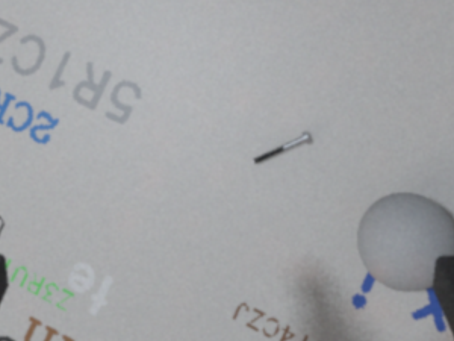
After going 200 millimetres forward, am I still short of the ball?
Answer:
No.
how far forward along the gripper's pointing direction is the bolt relative to the finger tips
Answer in millimeters.
Answer:
183 millimetres.
Do we move right or left to line up with the ball?
Answer:
Right.
Move the jaws to point at the point at column 304, row 296: how far each way, in millimeters?
Answer:
Right 37 millimetres / down 126 millimetres.
Is the bolt to the gripper's left or to its right?
Answer:
Right.
How far should I advance the hand so its fingertips are level with the point at column 422, row 215, in millimeters?
Answer:
138 millimetres.
Work out how far left or right the point at column 422, row 215 is from the claw. Answer in millimeters.
Answer:
Right 79 millimetres.
How far in the gripper's pointing direction does the point at column 304, row 296 lie beyond the fingertips, in millimeters?
Answer:
158 millimetres.
